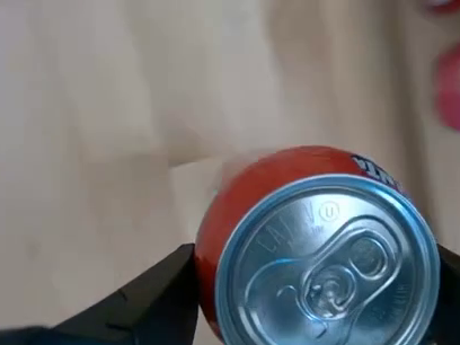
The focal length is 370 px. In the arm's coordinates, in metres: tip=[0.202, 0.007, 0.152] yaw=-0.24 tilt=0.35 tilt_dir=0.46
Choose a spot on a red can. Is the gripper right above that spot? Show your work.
Red can: at (317, 281)
Spot straight below the gripper: (309, 264)
Error right in the image ≈ -0.008 m (measured in the arm's xy plane; from this camera angle, the point appears right of the landing spot)
Error up in the image ≈ 0.004 m
Image right, in the arm's axes = (cos(yaw), sin(yaw)) = (cos(-0.24), sin(-0.24)) = (0.971, -0.238)
Image up, in the arm's axes = (-sin(yaw), cos(yaw)) = (0.238, 0.971)
Move = error right × image right + error up × image up = -0.008 × (0.971, -0.238) + 0.004 × (0.238, 0.971) = (-0.007, 0.006) m
New position = tip + move = (0.202, 0.007) + (-0.007, 0.006) = (0.195, 0.013) m
Length of the move = √((-0.007)² + 0.006²) = 0.009 m
Lined up (within 0.02 m)? 0.009 < 0.02, so yes
